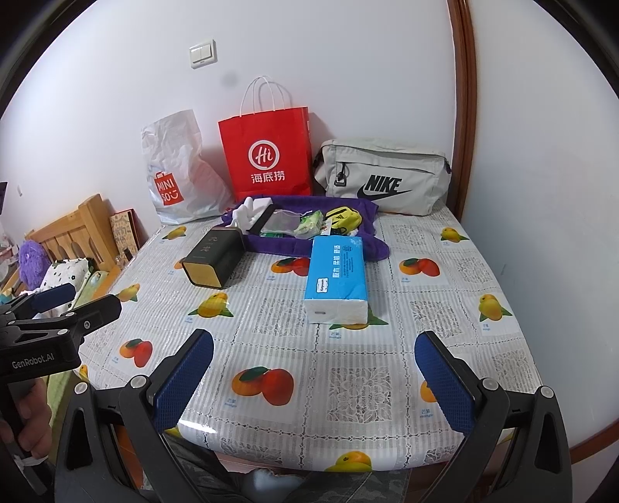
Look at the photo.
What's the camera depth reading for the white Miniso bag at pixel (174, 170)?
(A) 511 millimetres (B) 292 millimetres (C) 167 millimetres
A
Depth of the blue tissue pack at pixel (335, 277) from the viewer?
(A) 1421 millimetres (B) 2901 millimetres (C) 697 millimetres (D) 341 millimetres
D
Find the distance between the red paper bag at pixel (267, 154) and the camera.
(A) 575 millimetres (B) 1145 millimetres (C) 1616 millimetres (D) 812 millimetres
A
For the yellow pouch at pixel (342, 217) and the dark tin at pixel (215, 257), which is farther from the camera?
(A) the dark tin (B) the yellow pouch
B
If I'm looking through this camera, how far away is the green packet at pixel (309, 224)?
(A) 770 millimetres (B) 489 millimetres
B
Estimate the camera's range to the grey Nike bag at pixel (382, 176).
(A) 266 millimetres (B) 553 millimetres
B
